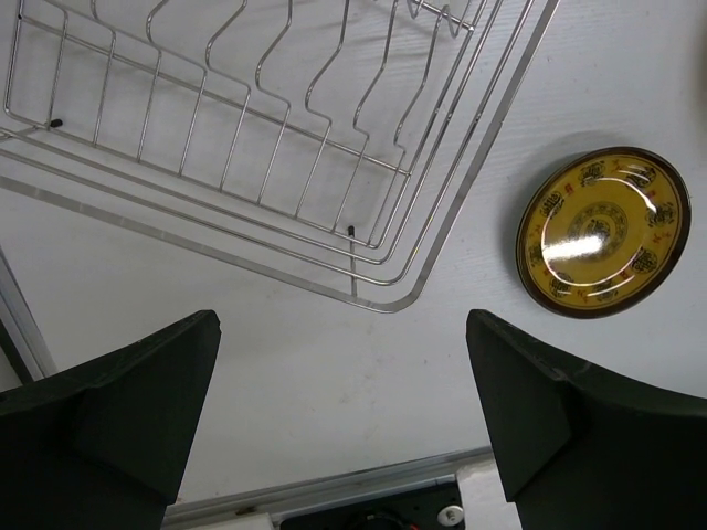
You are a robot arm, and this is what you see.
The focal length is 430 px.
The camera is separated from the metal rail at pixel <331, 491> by 0.460 m.
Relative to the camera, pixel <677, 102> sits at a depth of 0.356 m.
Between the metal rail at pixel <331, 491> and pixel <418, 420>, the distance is 0.124 m.
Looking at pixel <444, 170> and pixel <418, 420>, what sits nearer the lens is pixel <444, 170>.
